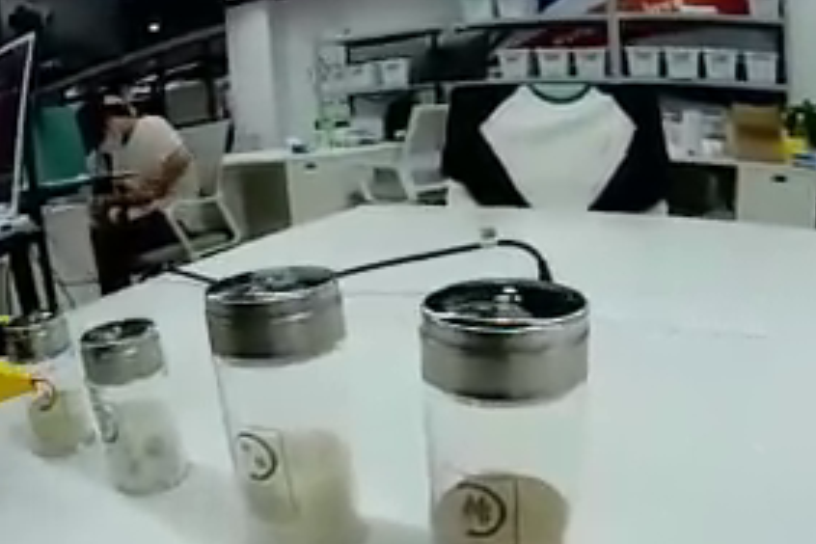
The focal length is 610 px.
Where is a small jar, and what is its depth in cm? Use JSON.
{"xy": [502, 340], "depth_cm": 16.9}
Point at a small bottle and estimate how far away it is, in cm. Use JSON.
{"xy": [122, 354], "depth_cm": 28.4}
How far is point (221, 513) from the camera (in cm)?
29.2
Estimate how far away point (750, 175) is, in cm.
230.3
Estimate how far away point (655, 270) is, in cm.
66.5
